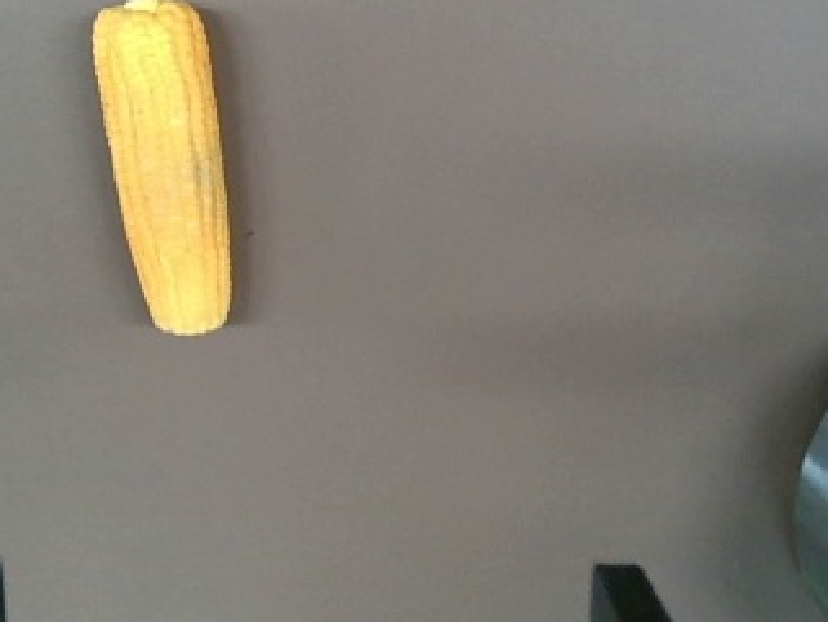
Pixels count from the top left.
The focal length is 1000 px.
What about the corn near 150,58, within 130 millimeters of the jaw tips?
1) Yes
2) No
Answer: 2)
